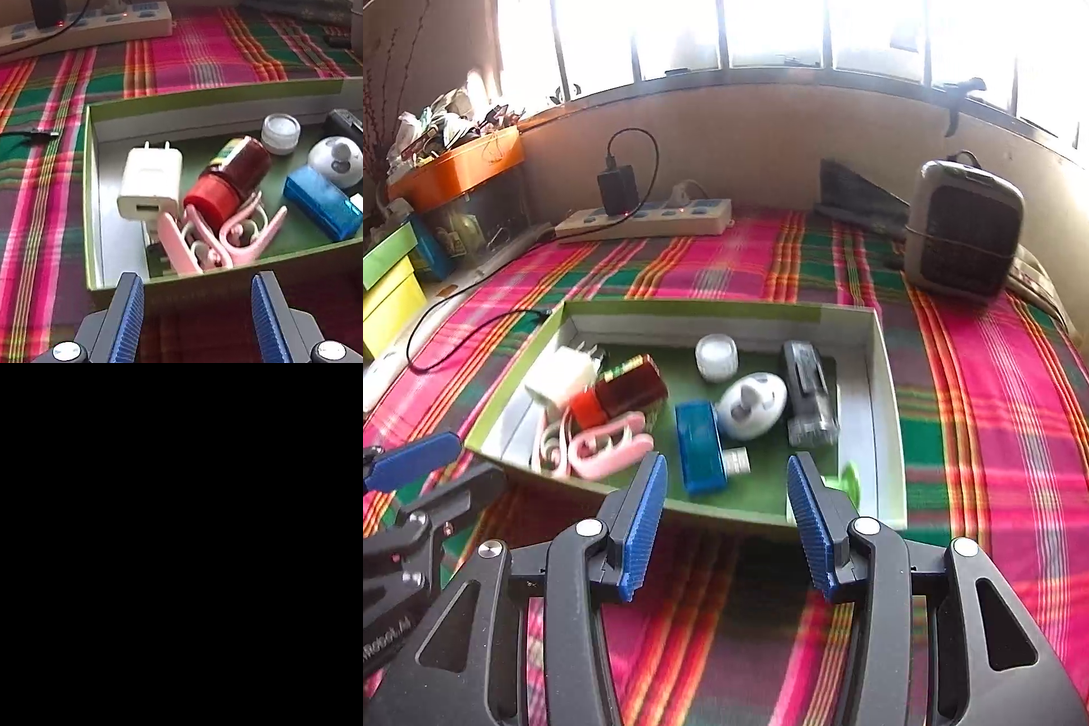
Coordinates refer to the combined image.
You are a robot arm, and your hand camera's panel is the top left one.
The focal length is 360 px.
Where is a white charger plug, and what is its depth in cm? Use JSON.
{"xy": [150, 183], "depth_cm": 19.1}
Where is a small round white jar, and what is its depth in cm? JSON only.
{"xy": [279, 133], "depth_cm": 24.3}
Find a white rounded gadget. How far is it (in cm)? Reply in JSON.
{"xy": [336, 159], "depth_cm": 22.3}
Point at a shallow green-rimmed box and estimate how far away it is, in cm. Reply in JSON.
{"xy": [236, 93], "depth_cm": 25.9}
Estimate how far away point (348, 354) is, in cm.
7.4
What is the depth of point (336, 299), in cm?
17.8
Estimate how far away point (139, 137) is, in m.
0.27
